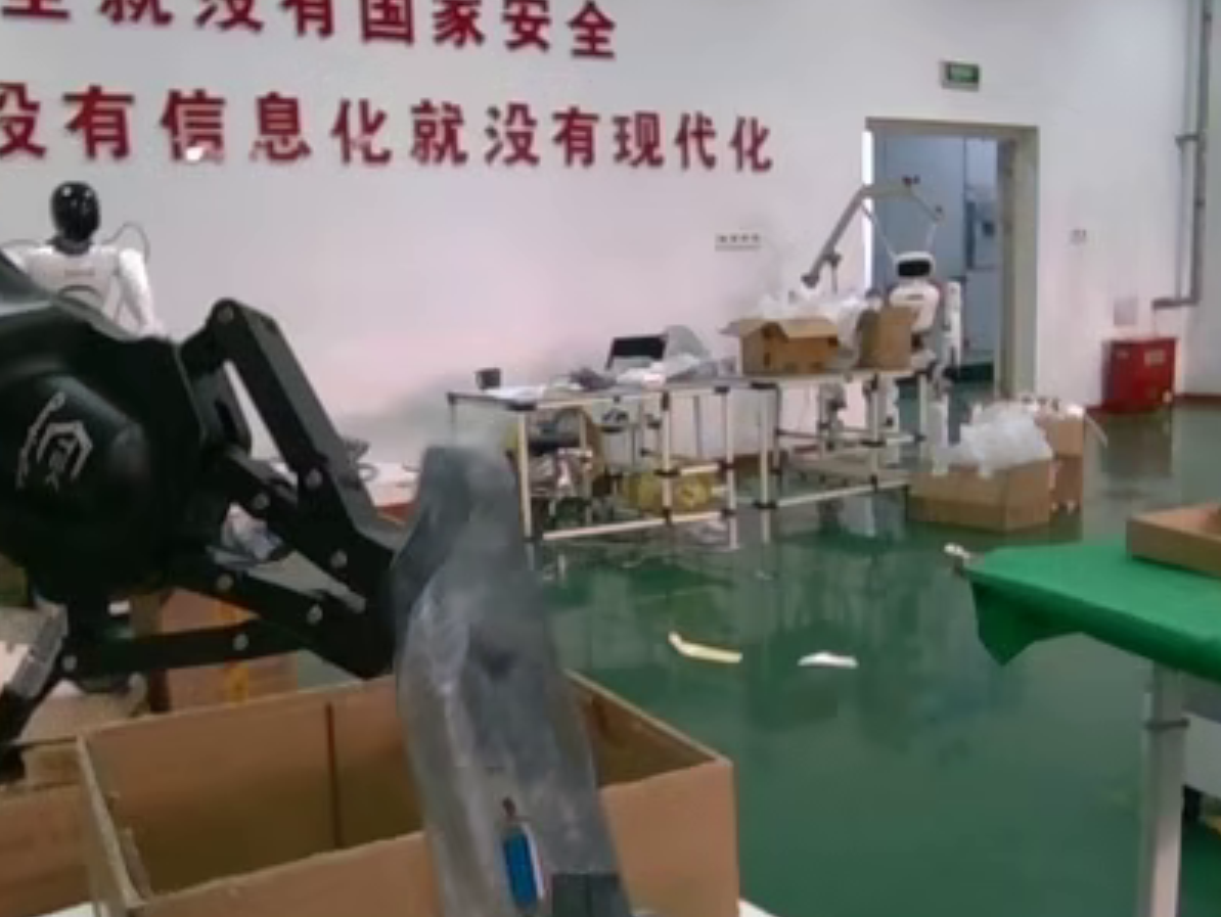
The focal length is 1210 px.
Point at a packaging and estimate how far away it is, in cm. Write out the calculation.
Pixel: (1007, 501)
Edge pixels: (909, 495), (1050, 495)
Apparent size = 1050 − 909 = 141 px
Real size ≈ 55.1 cm
Distance from the camera = focal length × real size / apparent size = 1210 × 55.1 / 141 = 472.8 cm
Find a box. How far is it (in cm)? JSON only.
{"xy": [265, 903], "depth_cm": 51.6}
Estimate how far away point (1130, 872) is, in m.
2.206
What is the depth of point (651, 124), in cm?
607.5
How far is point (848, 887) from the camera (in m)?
2.242
